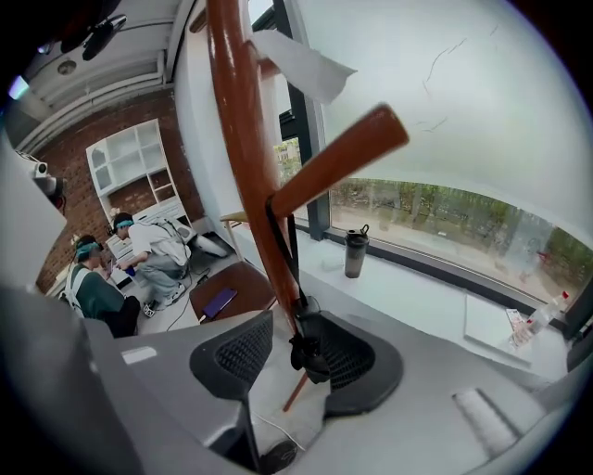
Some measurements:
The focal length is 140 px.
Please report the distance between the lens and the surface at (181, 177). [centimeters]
approx. 163.6 centimeters

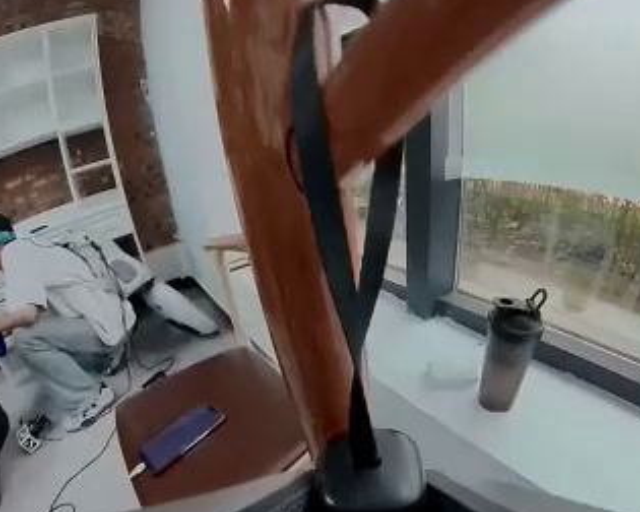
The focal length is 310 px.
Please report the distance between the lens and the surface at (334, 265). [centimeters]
approx. 8.1 centimeters

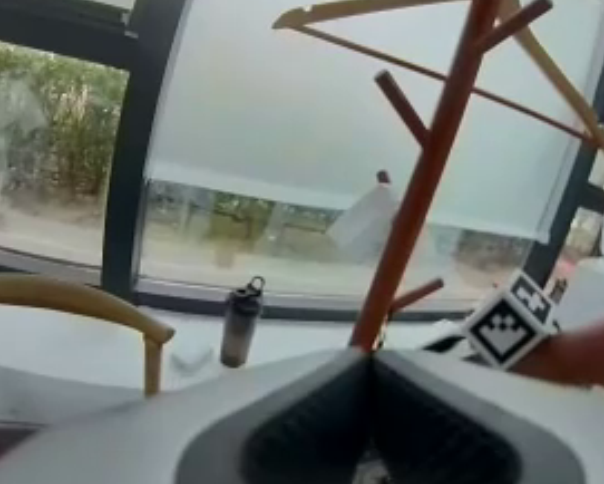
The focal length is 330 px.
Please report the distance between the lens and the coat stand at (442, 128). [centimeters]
approx. 32.1 centimeters

